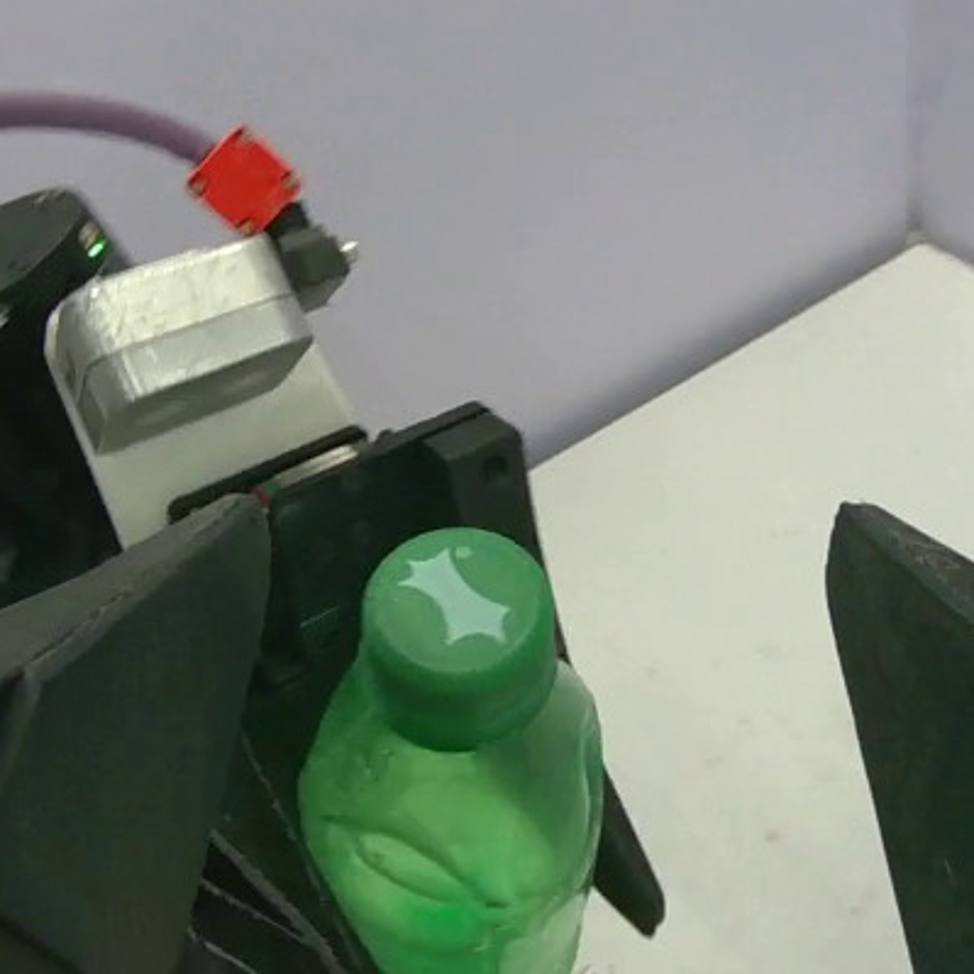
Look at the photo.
Query: What's the green cap's width?
Options: 1 inch | 4 inches | 2 inches
Result: 1 inch
